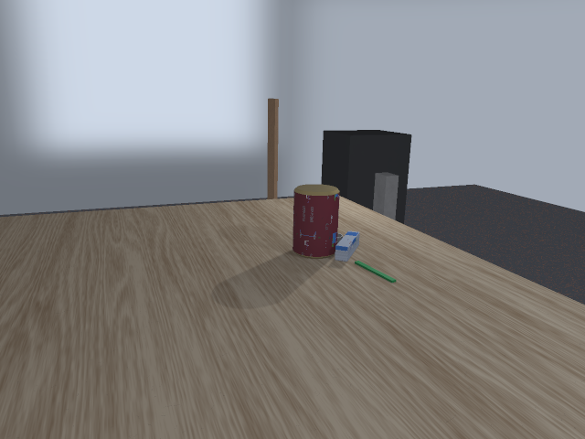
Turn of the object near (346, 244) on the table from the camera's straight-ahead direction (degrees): 19 deg
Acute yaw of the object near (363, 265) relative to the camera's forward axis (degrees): 30 deg
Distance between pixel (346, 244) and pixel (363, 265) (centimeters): 4.8 cm
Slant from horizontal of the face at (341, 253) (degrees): 90 deg
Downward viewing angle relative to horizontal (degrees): 15 deg
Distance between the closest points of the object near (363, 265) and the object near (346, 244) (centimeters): 1.2 cm
